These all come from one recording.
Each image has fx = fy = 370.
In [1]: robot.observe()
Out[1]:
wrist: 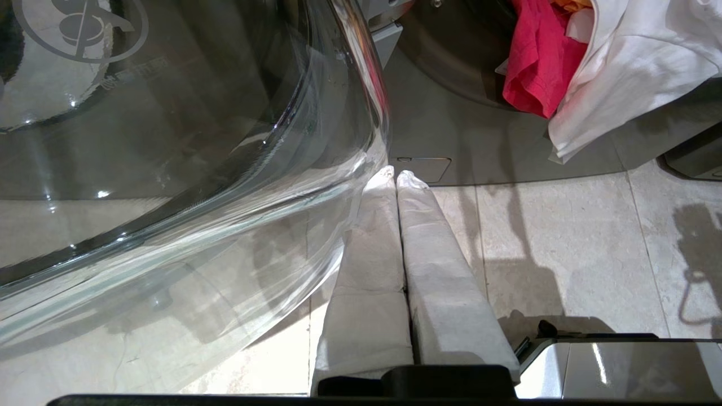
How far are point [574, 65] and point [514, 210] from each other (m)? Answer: 0.363 m
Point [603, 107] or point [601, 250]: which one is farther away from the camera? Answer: Point [601, 250]
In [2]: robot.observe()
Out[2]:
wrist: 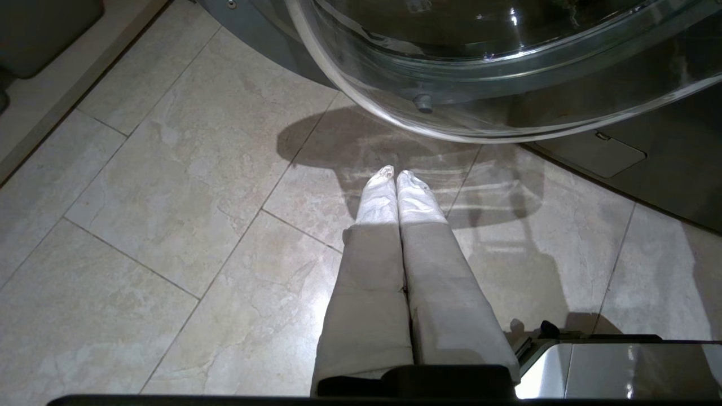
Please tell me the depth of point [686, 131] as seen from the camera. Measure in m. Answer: 0.561 m
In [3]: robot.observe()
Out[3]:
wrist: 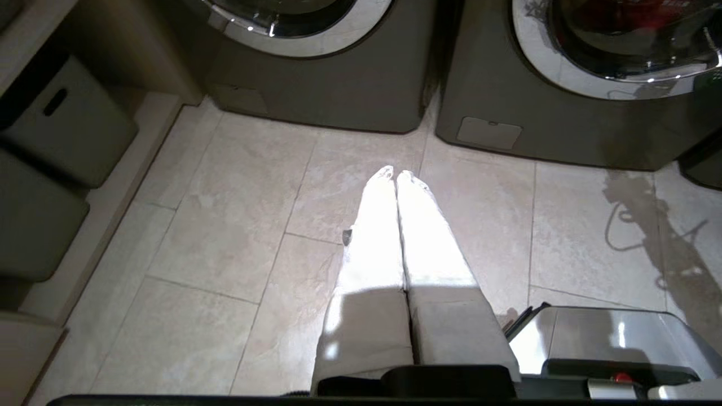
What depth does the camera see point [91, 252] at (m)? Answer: 1.010 m
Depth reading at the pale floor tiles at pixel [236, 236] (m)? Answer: 1.057 m
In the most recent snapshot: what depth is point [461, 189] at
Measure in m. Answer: 1.088 m
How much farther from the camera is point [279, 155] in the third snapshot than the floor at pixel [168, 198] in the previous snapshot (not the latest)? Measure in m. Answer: 0.412 m
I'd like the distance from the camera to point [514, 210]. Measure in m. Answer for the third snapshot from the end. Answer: 0.731 m
